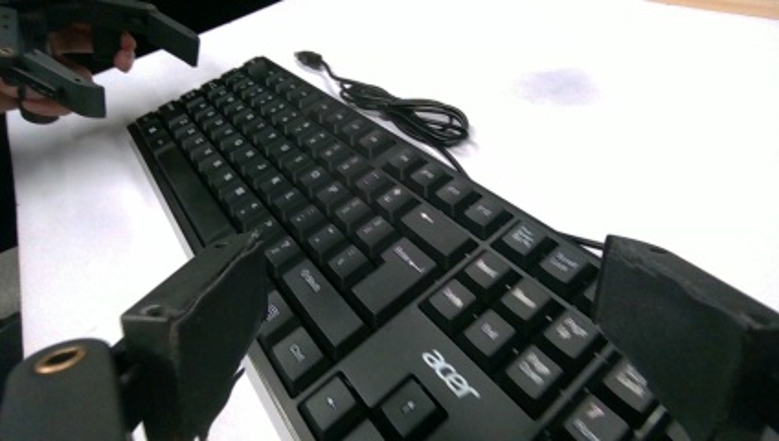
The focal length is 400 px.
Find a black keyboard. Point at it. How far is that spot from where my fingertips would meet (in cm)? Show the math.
Where the fingertips would meet: pixel (420, 244), depth ~ 11.2 cm
Black keyboard: pixel (430, 340), depth ~ 14.7 cm
Forward = object depth - fingertip depth = 14.7 - 11.2 = 3.5 cm
Right of the fingertips ~ 0.6 cm
Down from the fingertips ~ 3.8 cm
Distance = sqrt(forward**2 + right**2 + down**2) = sqrt(3.5**2 + 0.6**2 + 3.8**2) = 5.2 cm
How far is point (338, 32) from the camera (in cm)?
40.9
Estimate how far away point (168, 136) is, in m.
0.29
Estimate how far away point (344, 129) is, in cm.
24.4
